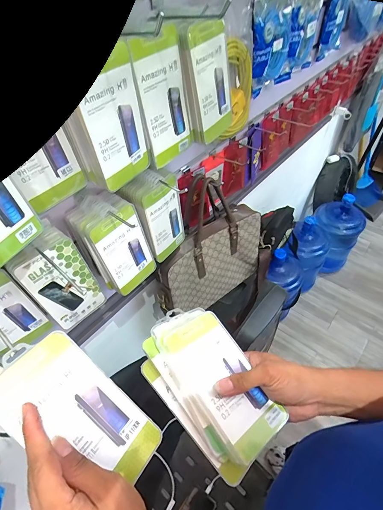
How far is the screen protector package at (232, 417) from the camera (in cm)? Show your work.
Endpoints: (174, 325), (263, 448)
Real span ≈ 19.1 cm
Span in pixels = sqrt((263 - 174)^2 + (448 - 325)^2) = 152 px
Focal length ≈ 280 px
Depth = focal length * real span / span in pixels = 280 * 19.1 / 152 = 35.2 cm
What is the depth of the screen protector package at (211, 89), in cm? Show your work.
Endpoints: (203, 21), (215, 140)
Real span ≈ 19.5 cm
Span in pixels = sqrt((215 - 203)^2 + (140 - 21)^2) = 120 px
Depth = focal length * real span / span in pixels = 280 * 19.5 / 120 = 45.5 cm
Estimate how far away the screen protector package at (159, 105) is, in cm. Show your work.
Endpoints: (137, 37), (164, 167)
Real span ≈ 19.8 cm
Span in pixels = sqrt((164 - 137)^2 + (167 - 37)^2) = 133 px
Depth = focal length * real span / span in pixels = 280 * 19.8 / 133 = 41.7 cm
